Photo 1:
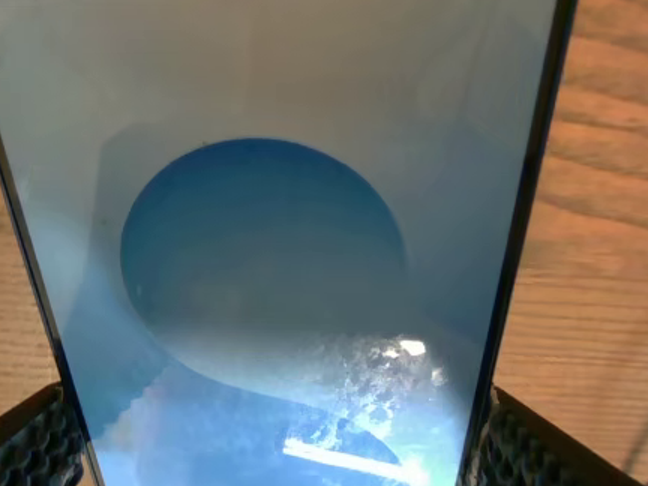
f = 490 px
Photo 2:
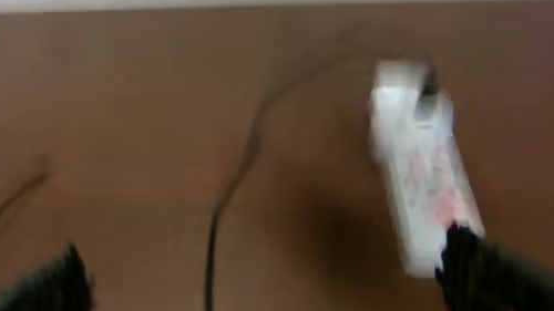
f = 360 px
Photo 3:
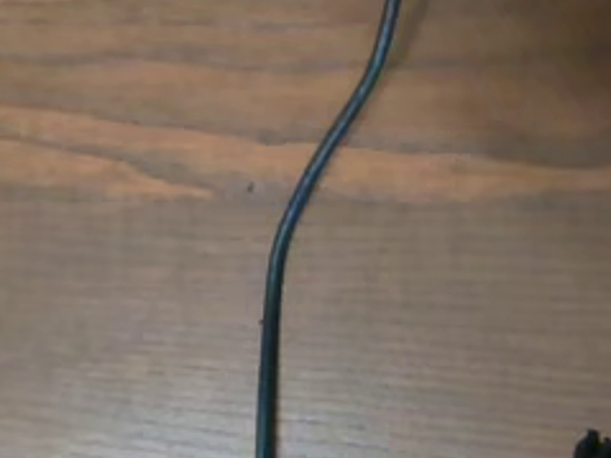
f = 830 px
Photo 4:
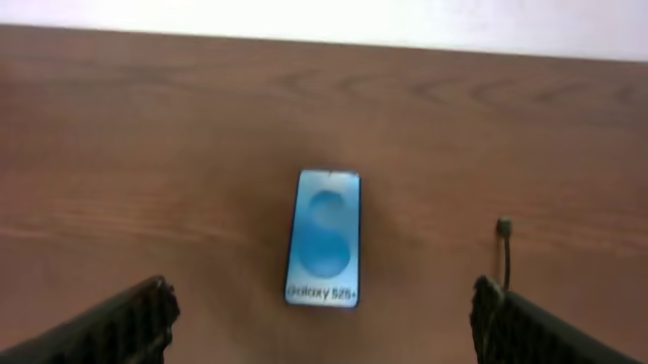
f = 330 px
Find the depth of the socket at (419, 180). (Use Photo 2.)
34.4 cm
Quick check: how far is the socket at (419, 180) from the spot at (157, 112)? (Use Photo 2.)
29.6 cm
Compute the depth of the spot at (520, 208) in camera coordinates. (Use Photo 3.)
28.4 cm
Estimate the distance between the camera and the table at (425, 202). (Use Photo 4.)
39.2 cm
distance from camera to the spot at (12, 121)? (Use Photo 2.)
41.9 cm
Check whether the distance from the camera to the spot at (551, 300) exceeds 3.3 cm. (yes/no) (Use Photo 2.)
Yes
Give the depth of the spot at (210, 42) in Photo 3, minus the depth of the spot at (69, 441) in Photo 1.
21.6 cm
